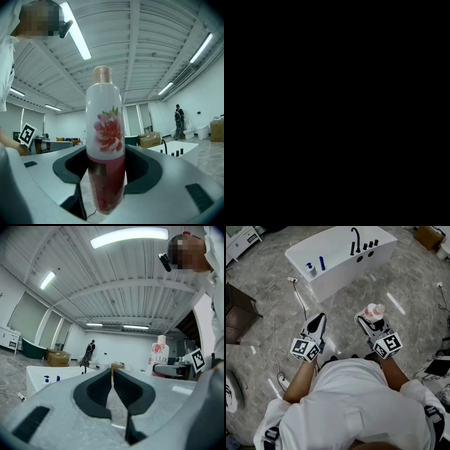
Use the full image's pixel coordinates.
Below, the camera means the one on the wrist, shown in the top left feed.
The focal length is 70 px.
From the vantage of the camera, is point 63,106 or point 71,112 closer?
point 63,106

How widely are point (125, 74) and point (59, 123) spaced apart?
586.8cm

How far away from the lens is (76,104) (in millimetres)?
3946

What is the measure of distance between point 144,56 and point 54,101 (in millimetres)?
4546

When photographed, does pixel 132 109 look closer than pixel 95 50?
No

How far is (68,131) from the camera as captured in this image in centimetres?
428.6

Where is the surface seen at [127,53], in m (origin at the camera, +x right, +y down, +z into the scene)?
(0.456, -1.589, 1.446)

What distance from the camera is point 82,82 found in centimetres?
228.6

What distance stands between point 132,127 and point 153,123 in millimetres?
1545

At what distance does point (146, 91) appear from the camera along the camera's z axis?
3.707 m

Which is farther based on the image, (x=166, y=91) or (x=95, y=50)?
(x=166, y=91)

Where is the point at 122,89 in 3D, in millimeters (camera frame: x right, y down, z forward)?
(519, -1136, 3170)

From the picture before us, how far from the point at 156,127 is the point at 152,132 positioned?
1385mm

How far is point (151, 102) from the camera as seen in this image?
444.9 cm

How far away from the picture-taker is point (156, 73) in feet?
7.323

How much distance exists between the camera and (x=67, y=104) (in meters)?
3.848

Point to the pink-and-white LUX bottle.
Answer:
(104, 131)

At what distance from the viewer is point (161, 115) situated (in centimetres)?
414.2
